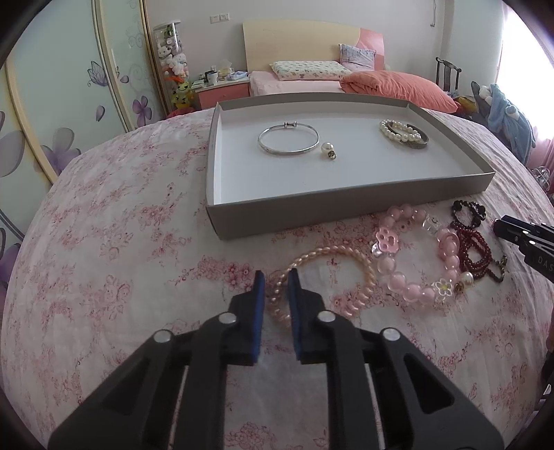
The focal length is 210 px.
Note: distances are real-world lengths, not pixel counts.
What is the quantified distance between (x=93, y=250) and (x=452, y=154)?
0.456 m

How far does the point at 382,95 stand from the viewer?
0.876 meters

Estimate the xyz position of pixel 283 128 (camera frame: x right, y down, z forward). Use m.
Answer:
(0.009, -0.121, 0.246)

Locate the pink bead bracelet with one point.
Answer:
(412,255)

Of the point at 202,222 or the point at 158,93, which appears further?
the point at 158,93

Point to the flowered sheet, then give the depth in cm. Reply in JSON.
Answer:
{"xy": [121, 260], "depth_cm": 14.0}

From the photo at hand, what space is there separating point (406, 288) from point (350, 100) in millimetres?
285

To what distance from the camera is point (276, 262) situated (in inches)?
5.41

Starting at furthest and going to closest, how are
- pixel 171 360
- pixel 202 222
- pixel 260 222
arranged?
1. pixel 202 222
2. pixel 260 222
3. pixel 171 360

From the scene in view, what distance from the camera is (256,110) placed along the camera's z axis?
0.263 metres

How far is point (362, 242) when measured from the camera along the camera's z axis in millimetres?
144

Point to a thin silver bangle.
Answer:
(287, 140)

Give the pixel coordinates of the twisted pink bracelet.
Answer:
[350, 258]

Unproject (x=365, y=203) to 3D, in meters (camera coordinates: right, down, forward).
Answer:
(0.064, -0.016, 0.143)

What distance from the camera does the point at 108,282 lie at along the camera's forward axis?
127 millimetres

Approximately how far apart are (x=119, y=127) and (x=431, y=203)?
1.536 metres

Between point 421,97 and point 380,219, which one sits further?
point 421,97

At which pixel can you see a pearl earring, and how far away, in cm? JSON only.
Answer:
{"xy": [327, 150], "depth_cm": 20.8}

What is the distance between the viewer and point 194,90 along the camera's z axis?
4.967 ft

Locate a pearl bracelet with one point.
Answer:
(398, 133)

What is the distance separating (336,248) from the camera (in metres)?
0.142

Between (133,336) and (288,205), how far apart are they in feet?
0.448

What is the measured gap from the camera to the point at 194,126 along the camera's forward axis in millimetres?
282
